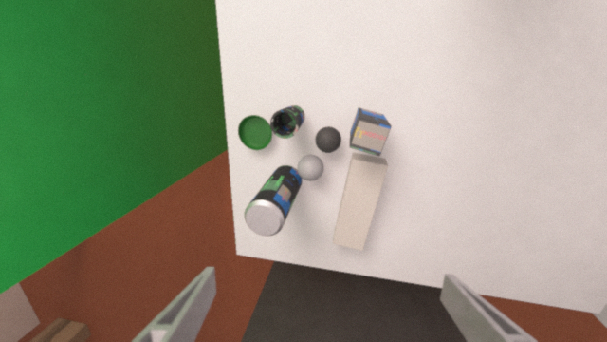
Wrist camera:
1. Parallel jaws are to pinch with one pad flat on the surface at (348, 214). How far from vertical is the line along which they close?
0 degrees
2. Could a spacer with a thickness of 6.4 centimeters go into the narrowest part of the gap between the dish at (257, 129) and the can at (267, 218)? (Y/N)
N
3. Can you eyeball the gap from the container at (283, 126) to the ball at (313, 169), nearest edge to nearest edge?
4.3 centimeters
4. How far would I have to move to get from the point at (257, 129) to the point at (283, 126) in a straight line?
5.9 centimeters
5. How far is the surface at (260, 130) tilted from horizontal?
0 degrees
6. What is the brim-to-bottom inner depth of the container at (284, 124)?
5.6 centimeters
